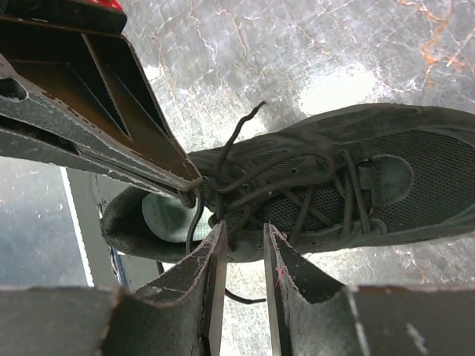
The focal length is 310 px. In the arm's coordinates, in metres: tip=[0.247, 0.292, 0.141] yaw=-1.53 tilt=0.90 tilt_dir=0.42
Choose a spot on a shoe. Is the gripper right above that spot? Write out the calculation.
Shoe: at (378, 174)
Going straight down, the gripper lands at: (265, 223)
Offset right in the picture ≈ 0.058 m
Offset up in the picture ≈ 0.028 m
Picture right, in the arm's axes = (cos(yaw), sin(yaw)) = (cos(-1.53), sin(-1.53)) = (0.041, -0.999)
Picture up, in the arm's axes = (-sin(yaw), cos(yaw)) = (0.999, 0.041)
Move = offset right × picture right + offset up × picture up = 0.058 × (0.041, -0.999) + 0.028 × (0.999, 0.041) = (0.030, -0.057) m
Goal = tip + move = (0.247, 0.292) + (0.030, -0.057) = (0.277, 0.235) m
Distance to move = √(0.030² + (-0.057)²) = 0.064 m
Lined up (within 0.02 m)? 0.064 ≥ 0.02, so no
